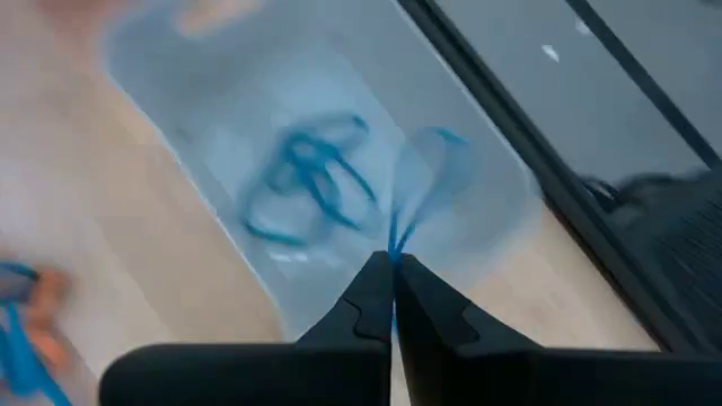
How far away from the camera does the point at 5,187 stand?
0.746 ft

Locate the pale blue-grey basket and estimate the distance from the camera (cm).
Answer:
[216,68], 25.6 cm

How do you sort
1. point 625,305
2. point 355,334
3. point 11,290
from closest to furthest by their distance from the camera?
point 355,334 < point 11,290 < point 625,305

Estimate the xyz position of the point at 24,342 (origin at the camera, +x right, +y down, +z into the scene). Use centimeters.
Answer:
(-18.8, 7.6, 20.2)

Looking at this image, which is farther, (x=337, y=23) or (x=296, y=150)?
(x=337, y=23)

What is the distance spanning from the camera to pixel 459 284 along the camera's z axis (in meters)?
0.246

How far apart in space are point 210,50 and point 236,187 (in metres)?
0.103

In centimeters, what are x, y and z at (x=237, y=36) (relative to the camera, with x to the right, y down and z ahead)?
(-9.0, -12.2, 26.3)

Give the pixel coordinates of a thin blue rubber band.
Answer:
(431, 173)

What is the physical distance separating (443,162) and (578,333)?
0.149 meters

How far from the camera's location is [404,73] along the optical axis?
0.221 m

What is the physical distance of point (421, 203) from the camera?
0.825 feet

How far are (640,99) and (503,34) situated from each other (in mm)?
126

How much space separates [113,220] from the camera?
0.758 ft

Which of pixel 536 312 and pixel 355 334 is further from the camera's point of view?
pixel 536 312

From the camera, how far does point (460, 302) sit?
7.3cm

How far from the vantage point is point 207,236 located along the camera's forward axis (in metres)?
0.236

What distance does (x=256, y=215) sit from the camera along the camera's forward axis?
0.239 metres

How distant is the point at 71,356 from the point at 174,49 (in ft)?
0.682
